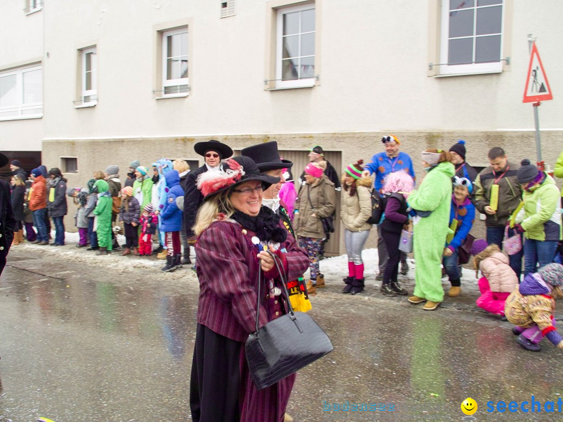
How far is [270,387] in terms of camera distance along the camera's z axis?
292 centimetres

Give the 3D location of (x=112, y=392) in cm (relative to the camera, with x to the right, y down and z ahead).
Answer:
(-140, 151, 426)

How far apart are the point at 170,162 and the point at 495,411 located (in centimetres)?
726

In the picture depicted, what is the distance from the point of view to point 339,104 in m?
9.75

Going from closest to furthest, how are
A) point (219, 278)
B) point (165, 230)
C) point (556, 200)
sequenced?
point (219, 278) → point (556, 200) → point (165, 230)

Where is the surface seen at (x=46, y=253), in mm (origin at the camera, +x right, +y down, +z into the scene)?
(-5202, 942, 11363)

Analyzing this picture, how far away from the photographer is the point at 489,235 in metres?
7.29

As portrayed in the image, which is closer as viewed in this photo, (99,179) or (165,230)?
(165,230)

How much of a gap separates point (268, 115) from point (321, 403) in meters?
7.63

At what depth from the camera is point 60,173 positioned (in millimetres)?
12604

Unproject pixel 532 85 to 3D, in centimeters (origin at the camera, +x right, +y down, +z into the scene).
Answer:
(340, -170, 695)

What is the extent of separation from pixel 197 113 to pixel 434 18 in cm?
576

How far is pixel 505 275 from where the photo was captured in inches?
228

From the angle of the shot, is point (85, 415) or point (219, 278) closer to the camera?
point (219, 278)

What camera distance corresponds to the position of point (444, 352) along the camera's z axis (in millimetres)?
5035

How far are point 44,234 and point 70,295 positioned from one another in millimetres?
5938

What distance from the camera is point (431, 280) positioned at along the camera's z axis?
6379mm

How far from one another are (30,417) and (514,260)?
597 cm

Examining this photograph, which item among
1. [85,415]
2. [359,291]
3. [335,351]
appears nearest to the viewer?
[85,415]

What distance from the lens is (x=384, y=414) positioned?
385 cm

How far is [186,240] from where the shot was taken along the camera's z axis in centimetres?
942

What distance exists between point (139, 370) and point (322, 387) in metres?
1.70
